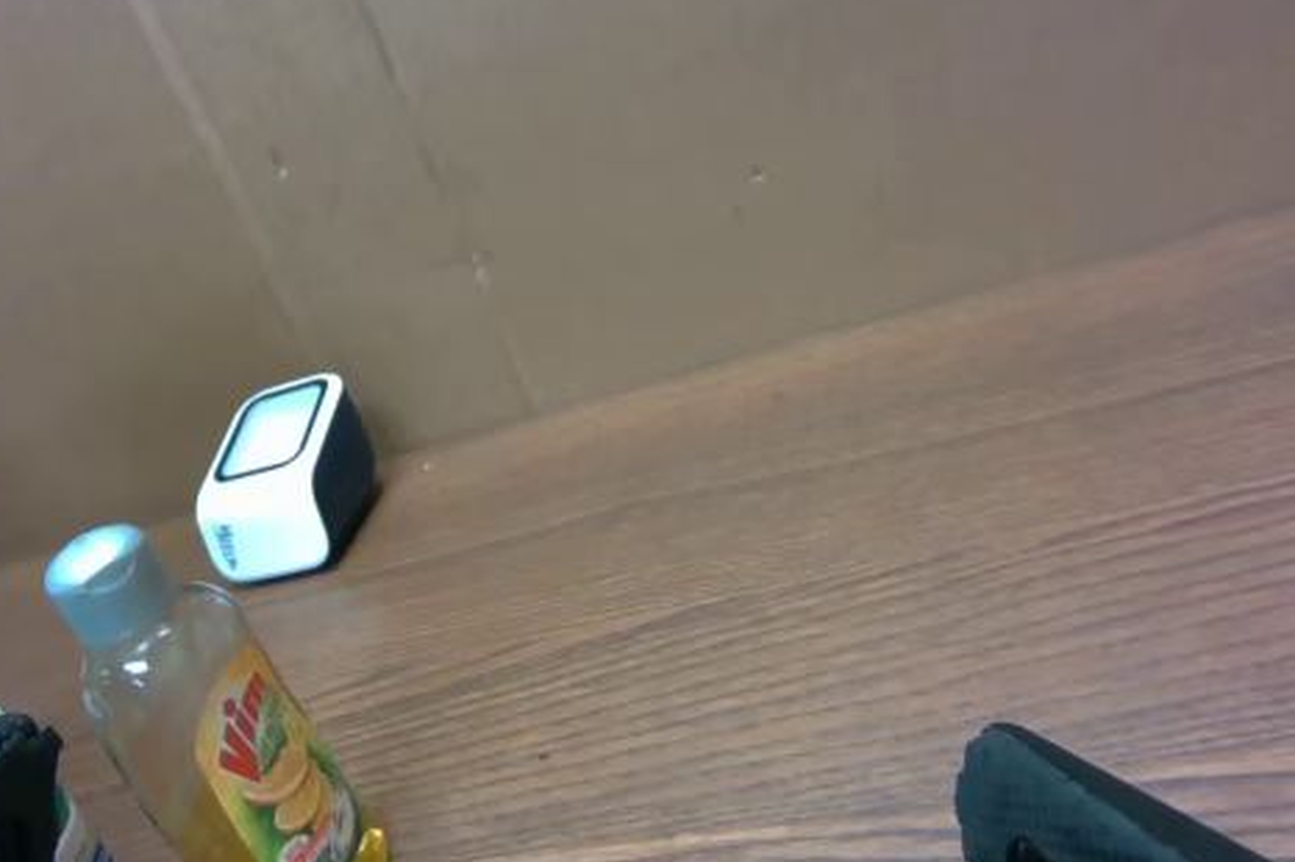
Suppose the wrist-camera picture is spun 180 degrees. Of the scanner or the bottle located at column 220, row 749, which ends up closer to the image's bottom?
the scanner

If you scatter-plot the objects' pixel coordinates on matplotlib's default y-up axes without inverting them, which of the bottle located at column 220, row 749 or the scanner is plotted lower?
the scanner

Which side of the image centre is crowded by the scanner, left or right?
left

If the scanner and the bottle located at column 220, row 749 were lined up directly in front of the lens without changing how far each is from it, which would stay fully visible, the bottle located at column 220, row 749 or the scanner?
the bottle

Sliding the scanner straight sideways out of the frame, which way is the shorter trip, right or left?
left

